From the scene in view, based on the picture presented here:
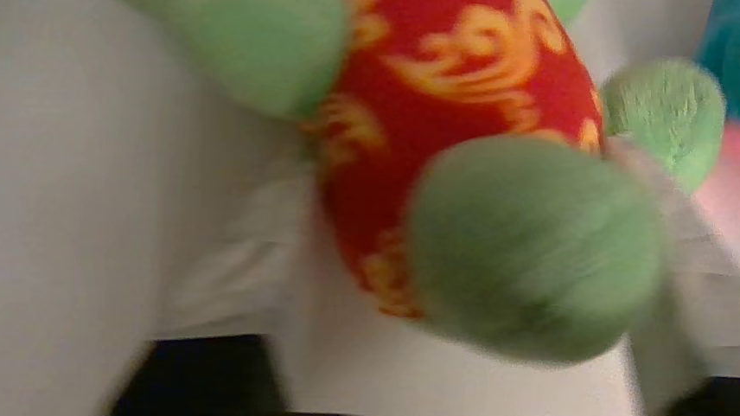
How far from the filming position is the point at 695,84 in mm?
138

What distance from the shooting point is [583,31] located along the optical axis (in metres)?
0.206

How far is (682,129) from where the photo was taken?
0.441 ft

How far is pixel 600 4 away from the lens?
0.693 ft

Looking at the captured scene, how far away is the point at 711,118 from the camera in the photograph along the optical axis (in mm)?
138

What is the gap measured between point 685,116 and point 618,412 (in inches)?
3.32

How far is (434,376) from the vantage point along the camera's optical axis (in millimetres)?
153

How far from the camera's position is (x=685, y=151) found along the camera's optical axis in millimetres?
134

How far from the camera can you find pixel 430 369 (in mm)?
153

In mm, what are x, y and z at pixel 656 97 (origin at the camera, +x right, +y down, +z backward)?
(72, -28, -136)

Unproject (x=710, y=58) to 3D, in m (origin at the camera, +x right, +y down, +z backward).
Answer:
(0.111, -0.049, -0.174)

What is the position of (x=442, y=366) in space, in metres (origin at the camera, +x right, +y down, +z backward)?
(0.020, 0.043, -0.154)

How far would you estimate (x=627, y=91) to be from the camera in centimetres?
13.8
